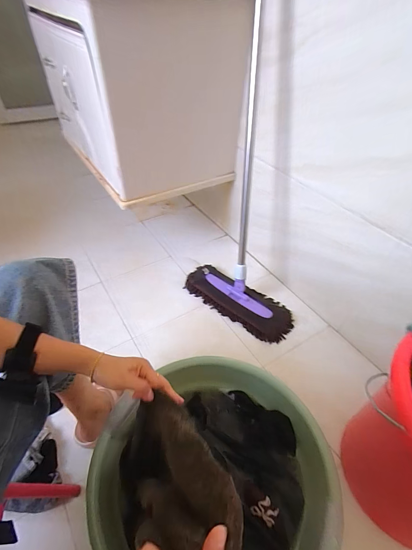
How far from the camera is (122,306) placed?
1012 millimetres

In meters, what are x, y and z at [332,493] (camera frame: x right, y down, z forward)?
(0.219, 0.384, 0.459)

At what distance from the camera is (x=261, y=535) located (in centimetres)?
47.7

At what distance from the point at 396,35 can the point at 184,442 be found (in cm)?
84.4

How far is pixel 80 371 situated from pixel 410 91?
837 mm

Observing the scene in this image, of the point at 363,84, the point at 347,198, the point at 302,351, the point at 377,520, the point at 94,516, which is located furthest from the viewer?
the point at 302,351

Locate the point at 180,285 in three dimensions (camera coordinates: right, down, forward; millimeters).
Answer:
(-100, 53, 1081)

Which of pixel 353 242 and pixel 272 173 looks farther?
pixel 272 173

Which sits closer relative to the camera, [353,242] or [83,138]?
[353,242]

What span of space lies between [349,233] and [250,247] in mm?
430

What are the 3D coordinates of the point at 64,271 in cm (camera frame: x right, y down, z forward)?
(-27.7, 0.0, 53.7)

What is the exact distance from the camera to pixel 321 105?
828 mm

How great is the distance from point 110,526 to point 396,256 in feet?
2.791

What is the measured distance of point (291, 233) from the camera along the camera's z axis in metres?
1.009

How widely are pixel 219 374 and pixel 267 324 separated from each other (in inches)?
13.54

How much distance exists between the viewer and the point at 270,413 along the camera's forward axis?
2.075 ft

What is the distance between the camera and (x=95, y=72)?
75.5cm

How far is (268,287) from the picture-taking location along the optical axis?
44.56 inches

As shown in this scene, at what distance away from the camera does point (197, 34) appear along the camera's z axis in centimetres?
89.8

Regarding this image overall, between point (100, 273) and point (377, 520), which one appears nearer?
point (377, 520)

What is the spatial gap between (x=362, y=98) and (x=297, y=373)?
0.756 meters

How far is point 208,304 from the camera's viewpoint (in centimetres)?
101.8

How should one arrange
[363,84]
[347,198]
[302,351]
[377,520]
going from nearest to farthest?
[377,520] < [363,84] < [347,198] < [302,351]
